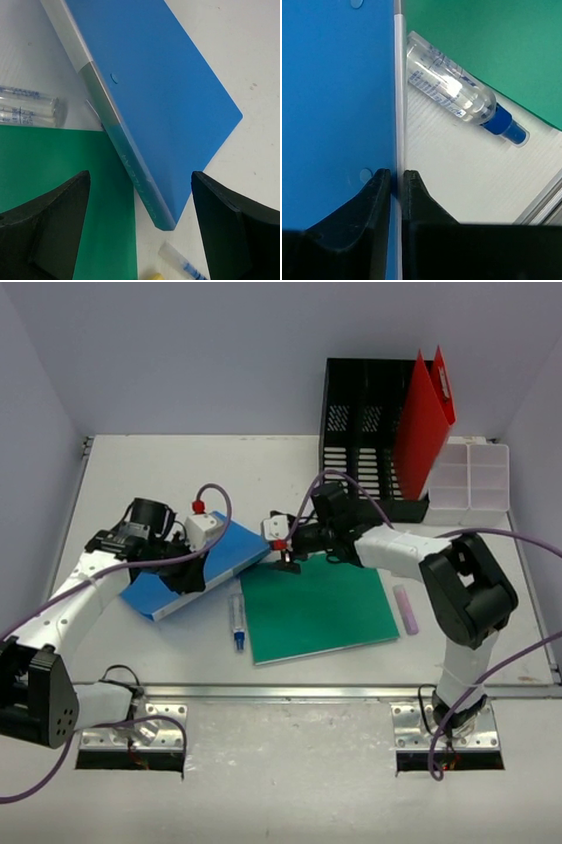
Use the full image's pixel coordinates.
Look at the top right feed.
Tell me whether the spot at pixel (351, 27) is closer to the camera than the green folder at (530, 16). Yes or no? yes
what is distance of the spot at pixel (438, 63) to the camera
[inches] I'd estimate 9.4 in.
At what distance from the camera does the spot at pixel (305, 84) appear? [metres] About 0.155 m from the camera.
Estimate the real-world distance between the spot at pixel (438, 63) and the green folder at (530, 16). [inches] Straight line: 3.5 in.
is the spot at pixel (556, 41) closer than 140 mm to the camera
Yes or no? no
